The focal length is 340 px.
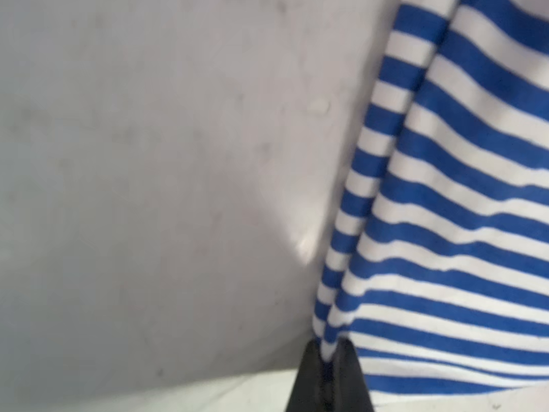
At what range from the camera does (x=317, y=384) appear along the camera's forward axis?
0.080 m

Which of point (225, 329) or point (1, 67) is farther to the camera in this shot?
point (225, 329)

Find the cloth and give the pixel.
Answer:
(538, 161)

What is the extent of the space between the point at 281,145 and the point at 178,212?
23mm

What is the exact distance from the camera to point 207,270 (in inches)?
3.15

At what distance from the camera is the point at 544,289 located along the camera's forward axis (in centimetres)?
9.6

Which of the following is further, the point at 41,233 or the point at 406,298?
the point at 406,298

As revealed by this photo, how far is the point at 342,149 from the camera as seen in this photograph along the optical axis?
0.244ft

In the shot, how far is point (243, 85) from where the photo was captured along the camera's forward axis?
0.206 feet

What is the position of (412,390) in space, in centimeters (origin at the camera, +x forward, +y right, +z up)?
(11.0, 4.5, -5.5)

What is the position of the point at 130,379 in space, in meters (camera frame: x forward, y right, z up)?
(0.088, -0.031, -0.036)

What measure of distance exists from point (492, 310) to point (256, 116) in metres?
0.088

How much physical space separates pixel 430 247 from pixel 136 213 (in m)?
0.066

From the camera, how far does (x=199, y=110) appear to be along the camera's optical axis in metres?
0.063

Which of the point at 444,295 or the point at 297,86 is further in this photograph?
the point at 444,295

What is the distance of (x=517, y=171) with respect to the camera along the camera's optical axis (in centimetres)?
6.9

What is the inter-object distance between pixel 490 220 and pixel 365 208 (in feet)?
0.110

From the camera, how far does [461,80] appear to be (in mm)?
61
